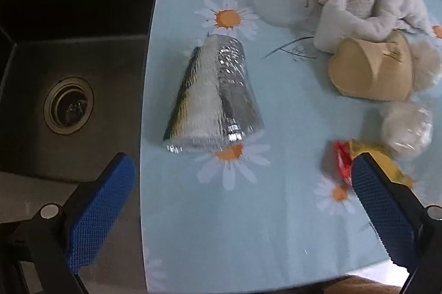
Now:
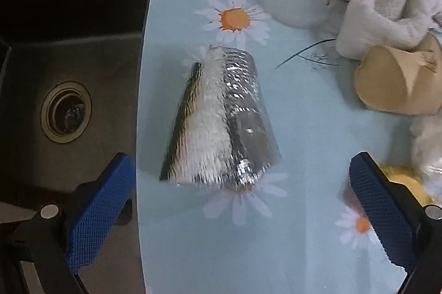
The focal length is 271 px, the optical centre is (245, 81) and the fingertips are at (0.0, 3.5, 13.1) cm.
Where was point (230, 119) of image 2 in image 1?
[222, 89]
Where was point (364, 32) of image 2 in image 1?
[336, 28]
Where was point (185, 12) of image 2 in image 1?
[186, 12]
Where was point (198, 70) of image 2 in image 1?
[197, 52]
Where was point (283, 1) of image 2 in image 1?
[269, 4]
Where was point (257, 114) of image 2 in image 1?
[244, 88]
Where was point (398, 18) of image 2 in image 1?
[367, 16]
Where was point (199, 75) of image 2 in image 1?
[198, 55]
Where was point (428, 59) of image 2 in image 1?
[391, 49]
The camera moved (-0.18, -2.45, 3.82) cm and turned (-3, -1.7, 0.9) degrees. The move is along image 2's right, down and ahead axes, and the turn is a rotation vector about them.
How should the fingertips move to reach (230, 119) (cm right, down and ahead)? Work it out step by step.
Match in image 1: (222, 89)
Lens distortion: small
Corrected for the turn = (222, 89) rotated by (3, 1.7, -0.9) degrees = (230, 75)
Parallax in y = 75 - 119 = -44 px
Pixels from centre = 75 - 81 = -6 px
Depth = (focal length * move down - pixels from centre * move ahead) / parallax = (271 * (-2.45) - (-6) * 3.82) / (-44) = (-663.95 - (-22.92)) / (-44) = -641.03 / (-44) = 14.6 cm
Right of the camera = (x - centre x) * depth / focal length = (230 - 245) * 14.6 / 271 = -0.8 cm
Down from the camera = (y - centre y) * depth / focal length = (119 - 81) * 14.6 / 271 = 2.0 cm
From the fingertips = (right, down, depth) - fingertips = (-0.8, 2.0, 14.6) - (0.0, 3.5, 13.1) = (-0.8, -1.5, 1.5) cm
Would the fingertips close on that exact spot? no
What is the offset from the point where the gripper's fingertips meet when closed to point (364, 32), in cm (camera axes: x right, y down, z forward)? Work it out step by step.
Match in image 1: (336, 28)
Lens distortion: large, but it has little effect on this depth
Corrected for the turn = (336, 28) rotated by (3, 1.7, -0.9) degrees = (345, 11)
Parallax in y = 11 - 32 = -21 px
Pixels from centre = 11 - 81 = -70 px
Depth = (focal length * move down - pixels from centre * move ahead) / parallax = (271 * (-2.45) - (-70) * 3.82) / (-21) = (-663.95 - (-267.4)) / (-21) = -396.55 / (-21) = 18.9 cm
Right of the camera: about 9.1 cm
Down from the camera: about -3.7 cm
From the fingertips = (right, down, depth) - fingertips = (9.1, -3.7, 18.9) - (0.0, 3.5, 13.1) = (9.1, -7.2, 5.8) cm
Would the fingertips close on that exact spot? no
